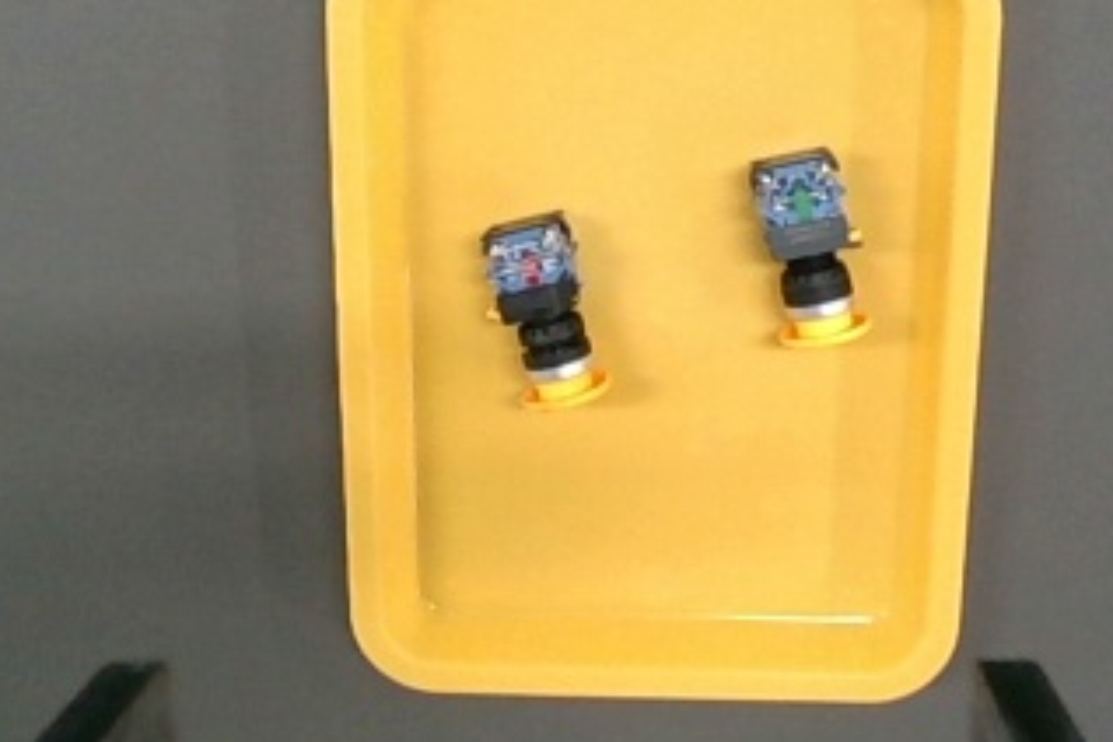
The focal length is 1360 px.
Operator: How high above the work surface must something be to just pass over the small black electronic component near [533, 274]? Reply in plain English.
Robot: It reaches 3.4 cm.
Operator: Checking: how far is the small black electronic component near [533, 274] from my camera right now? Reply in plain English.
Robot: It's about 55.1 cm away.
